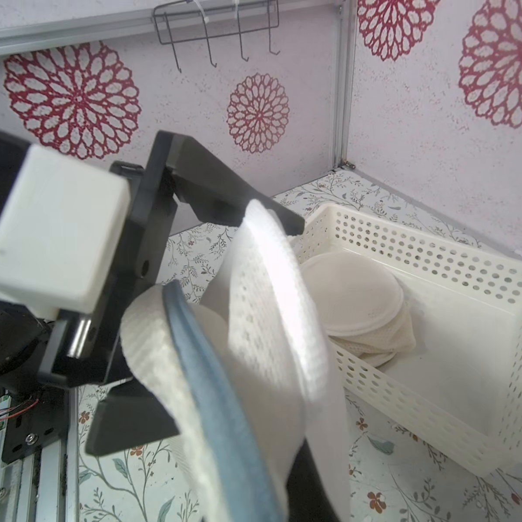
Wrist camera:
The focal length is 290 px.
The remaining forward travel before the fingers are even with the white perforated basket at (465, 390) is 19.1 centimeters.
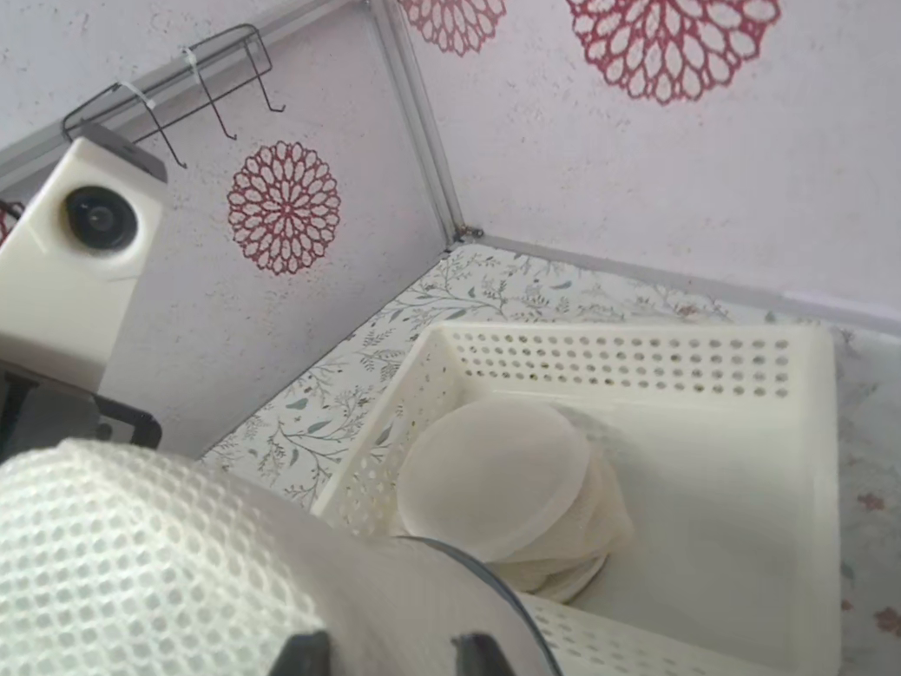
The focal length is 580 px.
The remaining forward travel before the fingers are even with the white perforated basket at (705, 618) is 20.5 centimeters.
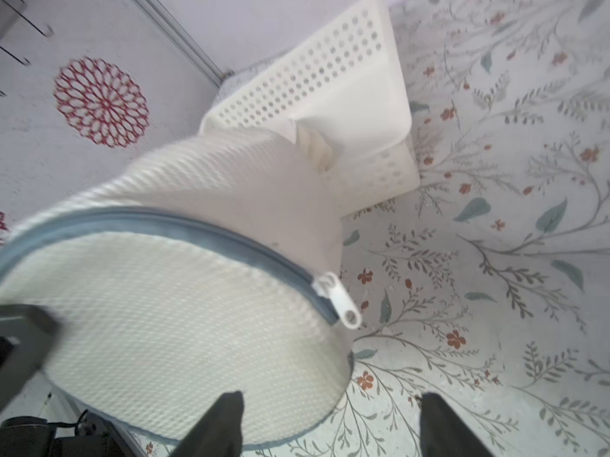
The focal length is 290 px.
The remaining forward travel before the fingers are even with the laundry bag at (181, 266) is 3.6 centimeters.
